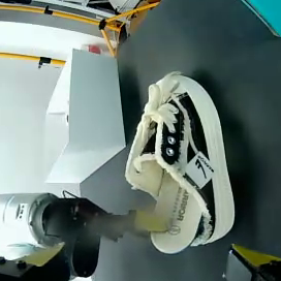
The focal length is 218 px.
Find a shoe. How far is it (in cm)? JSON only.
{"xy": [181, 171], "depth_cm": 24.2}
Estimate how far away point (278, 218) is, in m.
0.22
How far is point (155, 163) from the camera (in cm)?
30.3
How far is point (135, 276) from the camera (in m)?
0.48
